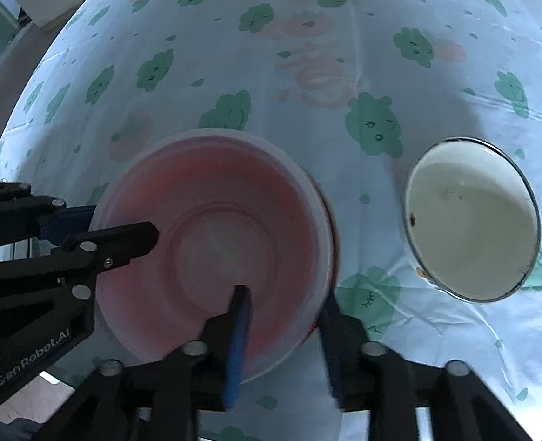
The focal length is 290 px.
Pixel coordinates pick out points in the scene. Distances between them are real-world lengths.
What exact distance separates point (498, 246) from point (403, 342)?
9.9cm

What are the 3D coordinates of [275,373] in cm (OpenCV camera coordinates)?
(0.2, 10.4, 17.5)

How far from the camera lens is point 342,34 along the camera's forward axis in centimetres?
25.1

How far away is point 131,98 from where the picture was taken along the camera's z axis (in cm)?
27.4

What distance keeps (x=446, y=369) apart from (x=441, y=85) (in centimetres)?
25.8

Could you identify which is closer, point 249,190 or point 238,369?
point 238,369

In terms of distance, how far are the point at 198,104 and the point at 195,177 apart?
13.9 cm

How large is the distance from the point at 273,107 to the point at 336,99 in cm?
5.5

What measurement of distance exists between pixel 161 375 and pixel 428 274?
137 millimetres

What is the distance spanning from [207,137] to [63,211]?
8.2 centimetres

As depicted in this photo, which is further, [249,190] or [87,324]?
[249,190]

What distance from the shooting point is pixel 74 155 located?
268 mm

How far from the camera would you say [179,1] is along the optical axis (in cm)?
32.8

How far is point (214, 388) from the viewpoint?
67mm

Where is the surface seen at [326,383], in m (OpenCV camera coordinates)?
(0.036, 0.109, 0.167)

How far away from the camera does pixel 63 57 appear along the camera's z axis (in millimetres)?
361

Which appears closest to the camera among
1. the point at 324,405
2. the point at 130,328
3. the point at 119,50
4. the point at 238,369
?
the point at 238,369

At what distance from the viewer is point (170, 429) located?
4.8cm

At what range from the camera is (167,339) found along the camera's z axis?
0.448 ft

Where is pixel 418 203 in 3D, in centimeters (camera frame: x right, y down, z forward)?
(11.0, -1.3, 19.2)

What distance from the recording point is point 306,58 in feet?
0.810

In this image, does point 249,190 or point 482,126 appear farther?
point 482,126

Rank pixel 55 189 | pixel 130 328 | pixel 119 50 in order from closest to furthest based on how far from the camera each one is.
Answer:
1. pixel 130 328
2. pixel 55 189
3. pixel 119 50
